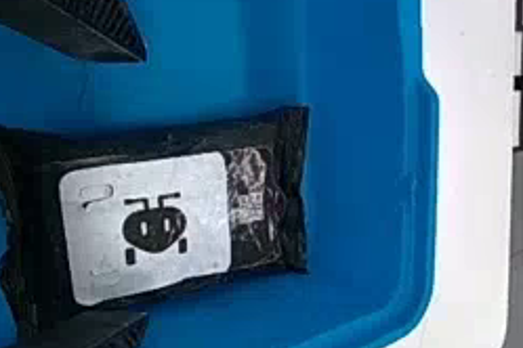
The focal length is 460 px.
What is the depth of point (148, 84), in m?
0.206
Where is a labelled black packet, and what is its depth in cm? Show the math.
Pixel: (152, 212)
Opposite edges: (9, 230), (302, 211)
Size in the image = sqrt((302 - 9)**2 + (230 - 211)**2) = 294 px
True size ~ 12.5 cm
Distance = focal length * true size / size in the image = 460 * 12.5 / 294 = 19.6 cm
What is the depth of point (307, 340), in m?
0.194
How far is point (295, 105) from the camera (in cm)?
22.7
